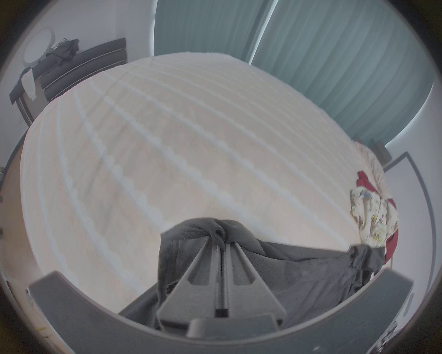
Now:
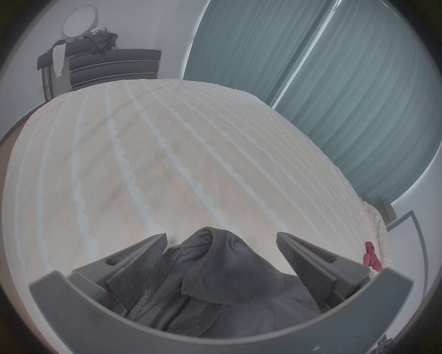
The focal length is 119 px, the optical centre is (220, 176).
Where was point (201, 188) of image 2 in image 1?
[180, 114]
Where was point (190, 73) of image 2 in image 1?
[160, 48]
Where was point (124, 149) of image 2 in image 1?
[122, 106]
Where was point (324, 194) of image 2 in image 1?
[299, 121]
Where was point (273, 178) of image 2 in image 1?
[241, 106]
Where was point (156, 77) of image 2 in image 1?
[126, 62]
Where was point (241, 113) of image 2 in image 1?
[212, 68]
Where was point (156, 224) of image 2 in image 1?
[152, 135]
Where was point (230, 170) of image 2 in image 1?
[202, 103]
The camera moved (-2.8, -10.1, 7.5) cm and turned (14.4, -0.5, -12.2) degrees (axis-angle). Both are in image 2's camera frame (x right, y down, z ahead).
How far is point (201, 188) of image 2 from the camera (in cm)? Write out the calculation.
Match in image 1: (180, 114)
Lens distortion: too large to triangulate
Estimated depth ≈ 17.5 cm
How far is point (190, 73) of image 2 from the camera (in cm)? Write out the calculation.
Match in image 1: (160, 48)
Lens distortion: too large to triangulate
Estimated depth ≈ 150.7 cm
